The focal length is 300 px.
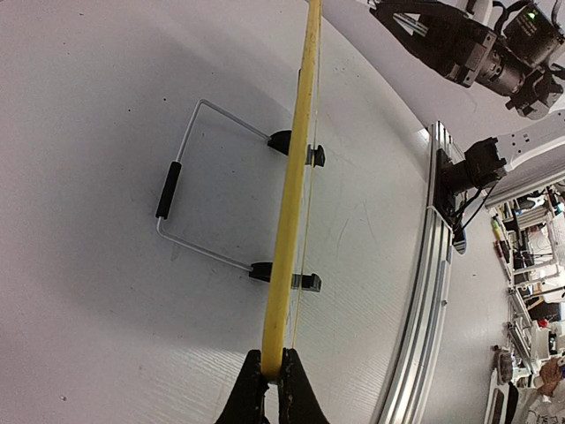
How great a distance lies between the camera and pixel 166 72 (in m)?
0.306

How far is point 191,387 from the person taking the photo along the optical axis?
21.6 centimetres

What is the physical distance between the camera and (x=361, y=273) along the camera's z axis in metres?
0.368

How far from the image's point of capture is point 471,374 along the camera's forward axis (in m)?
0.454

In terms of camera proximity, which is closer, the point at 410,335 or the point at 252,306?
the point at 252,306

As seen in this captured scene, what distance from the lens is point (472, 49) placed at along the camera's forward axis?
0.659 feet

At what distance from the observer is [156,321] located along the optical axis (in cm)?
22.1

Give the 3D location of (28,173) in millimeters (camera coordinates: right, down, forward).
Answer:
(-209, -28, 195)

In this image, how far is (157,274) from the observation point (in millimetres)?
236

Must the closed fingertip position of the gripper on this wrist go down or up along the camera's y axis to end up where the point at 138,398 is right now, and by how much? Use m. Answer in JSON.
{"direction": "down", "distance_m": 0.101}

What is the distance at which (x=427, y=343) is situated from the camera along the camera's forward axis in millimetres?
389

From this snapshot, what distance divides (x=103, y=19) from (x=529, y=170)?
100.7cm

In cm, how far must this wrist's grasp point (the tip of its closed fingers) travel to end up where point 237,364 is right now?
17.9

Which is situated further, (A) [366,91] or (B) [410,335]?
(A) [366,91]

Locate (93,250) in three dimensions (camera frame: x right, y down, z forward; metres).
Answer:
(-0.147, 0.035, 0.211)

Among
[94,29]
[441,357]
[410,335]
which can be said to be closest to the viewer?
[94,29]

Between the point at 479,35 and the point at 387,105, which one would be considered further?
the point at 387,105

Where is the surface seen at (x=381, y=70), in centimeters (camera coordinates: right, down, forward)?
(25.8, -32.9, 64.4)

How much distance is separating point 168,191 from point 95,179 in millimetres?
67

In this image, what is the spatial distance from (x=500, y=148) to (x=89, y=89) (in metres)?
0.655

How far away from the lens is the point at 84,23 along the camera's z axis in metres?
0.264

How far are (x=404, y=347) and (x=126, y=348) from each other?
13.89 inches

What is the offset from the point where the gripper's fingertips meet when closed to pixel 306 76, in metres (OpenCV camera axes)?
(0.013, -0.107, 0.025)

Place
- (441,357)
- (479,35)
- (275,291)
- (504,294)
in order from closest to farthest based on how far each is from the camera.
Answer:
(275,291)
(479,35)
(441,357)
(504,294)

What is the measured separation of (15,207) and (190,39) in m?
0.291

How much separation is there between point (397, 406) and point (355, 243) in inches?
9.25

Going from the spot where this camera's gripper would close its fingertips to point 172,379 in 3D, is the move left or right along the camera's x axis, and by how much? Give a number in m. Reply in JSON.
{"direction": "left", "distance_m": 0.085}
